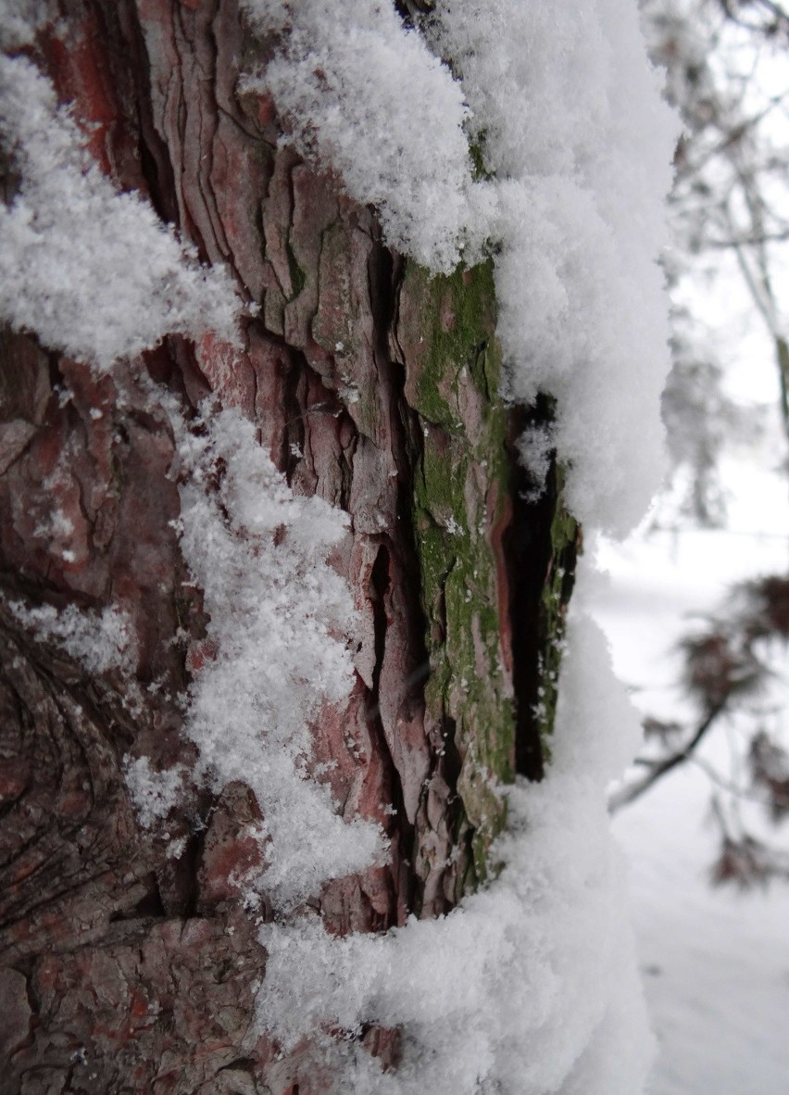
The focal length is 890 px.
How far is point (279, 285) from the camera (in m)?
0.183
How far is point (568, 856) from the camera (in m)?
0.236
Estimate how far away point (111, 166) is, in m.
0.169
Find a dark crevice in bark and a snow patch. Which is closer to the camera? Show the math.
Dark crevice in bark: pixel (532, 589), depth ≈ 24.2 cm
Snow patch: pixel (269, 648), depth ≈ 18.5 cm
Comparison: 18.5 < 24.2
Closer: snow patch
